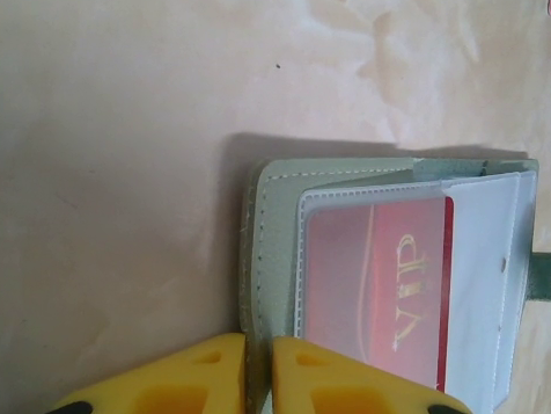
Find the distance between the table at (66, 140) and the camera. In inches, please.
That's 2.6 inches.
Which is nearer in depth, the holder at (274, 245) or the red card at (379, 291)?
Should be the holder.
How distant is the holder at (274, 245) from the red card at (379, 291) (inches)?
I get 1.6 inches.
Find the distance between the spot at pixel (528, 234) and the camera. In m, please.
I'd say 0.189 meters.
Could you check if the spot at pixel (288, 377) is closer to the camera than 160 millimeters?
Yep.
